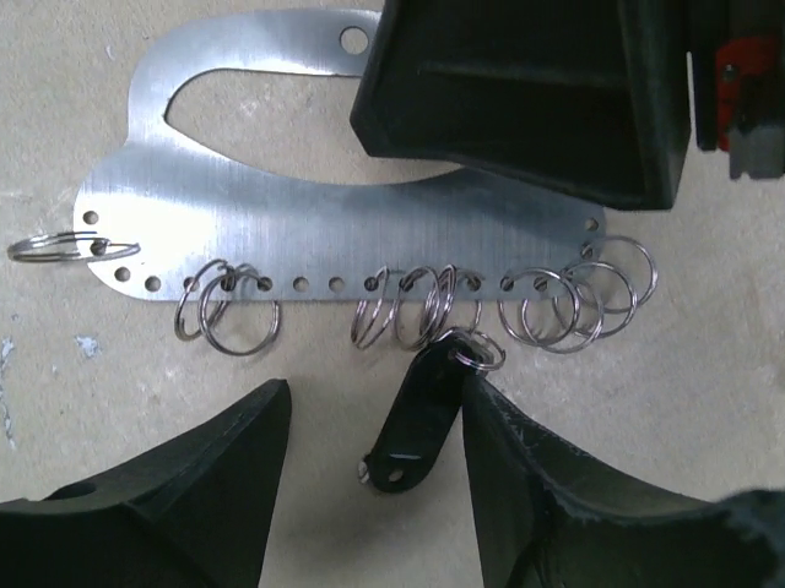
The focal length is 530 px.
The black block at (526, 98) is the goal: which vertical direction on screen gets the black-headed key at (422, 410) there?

up

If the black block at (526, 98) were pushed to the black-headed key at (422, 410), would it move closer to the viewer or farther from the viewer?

farther

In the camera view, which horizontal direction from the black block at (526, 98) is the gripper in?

left

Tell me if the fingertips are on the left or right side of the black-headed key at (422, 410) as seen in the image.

left

